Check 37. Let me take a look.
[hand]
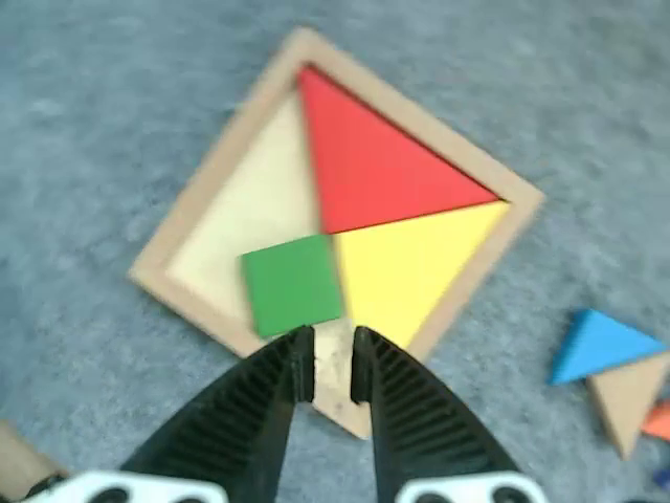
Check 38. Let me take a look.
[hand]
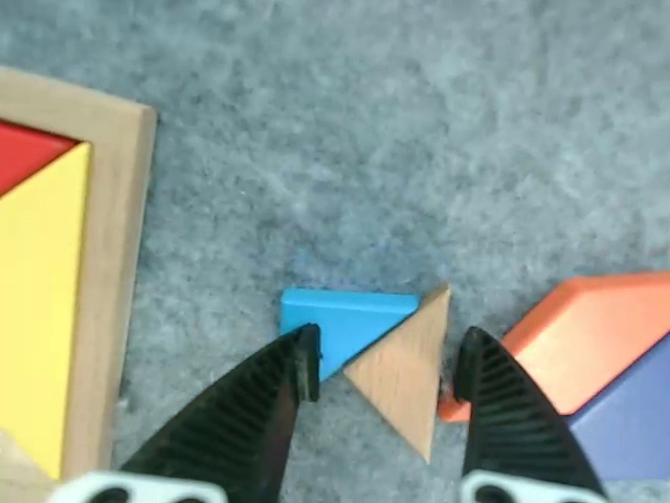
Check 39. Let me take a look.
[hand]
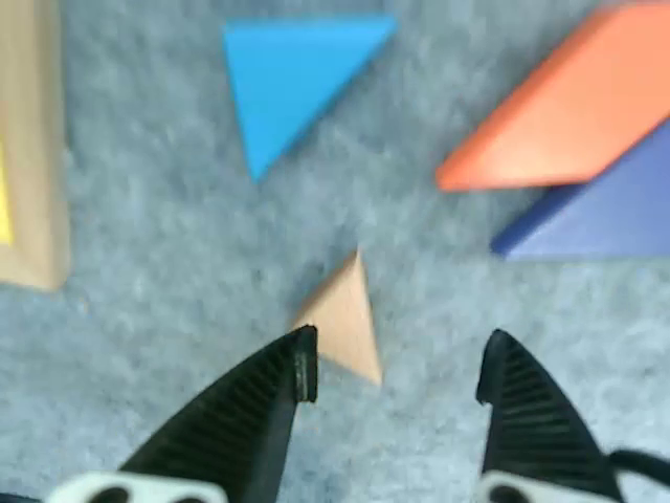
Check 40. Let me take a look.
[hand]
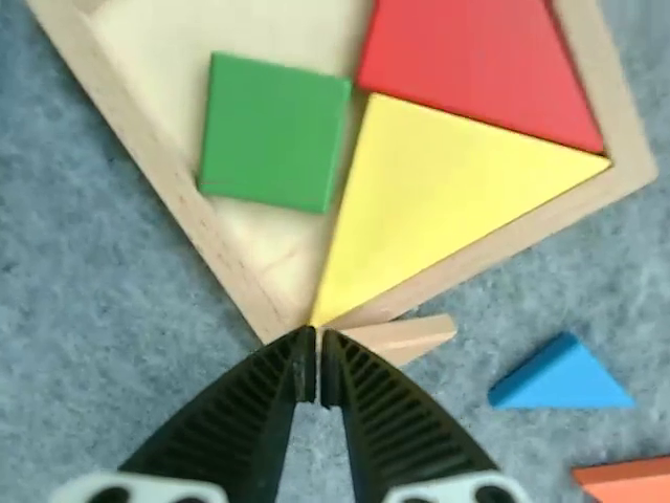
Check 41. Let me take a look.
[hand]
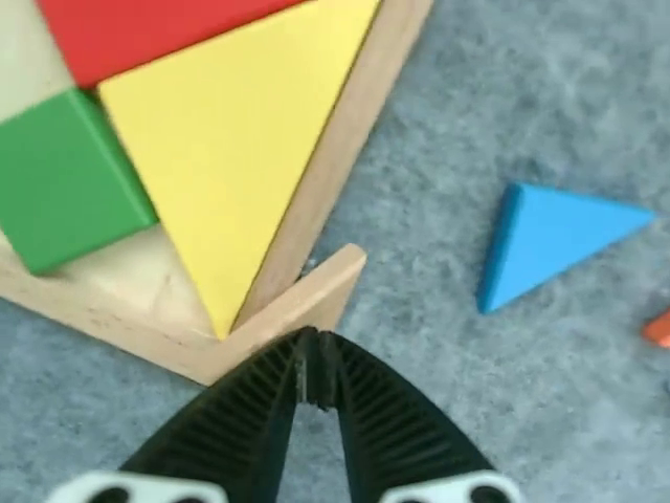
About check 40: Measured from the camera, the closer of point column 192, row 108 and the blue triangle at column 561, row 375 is point column 192, row 108.
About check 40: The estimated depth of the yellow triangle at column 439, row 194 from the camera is 13 centimetres.
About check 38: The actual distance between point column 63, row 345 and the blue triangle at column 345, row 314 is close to 7 centimetres.
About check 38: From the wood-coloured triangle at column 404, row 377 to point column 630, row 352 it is 6 centimetres.
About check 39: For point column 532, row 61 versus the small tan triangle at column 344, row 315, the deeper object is the small tan triangle at column 344, row 315.
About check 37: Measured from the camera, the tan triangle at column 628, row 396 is 18 centimetres away.
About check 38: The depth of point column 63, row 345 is 12 centimetres.
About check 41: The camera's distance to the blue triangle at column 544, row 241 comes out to 11 centimetres.
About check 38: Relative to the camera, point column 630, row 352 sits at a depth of 12 centimetres.
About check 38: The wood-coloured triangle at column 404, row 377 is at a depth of 12 centimetres.
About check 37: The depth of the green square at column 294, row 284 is 19 centimetres.
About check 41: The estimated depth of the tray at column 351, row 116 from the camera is 11 centimetres.
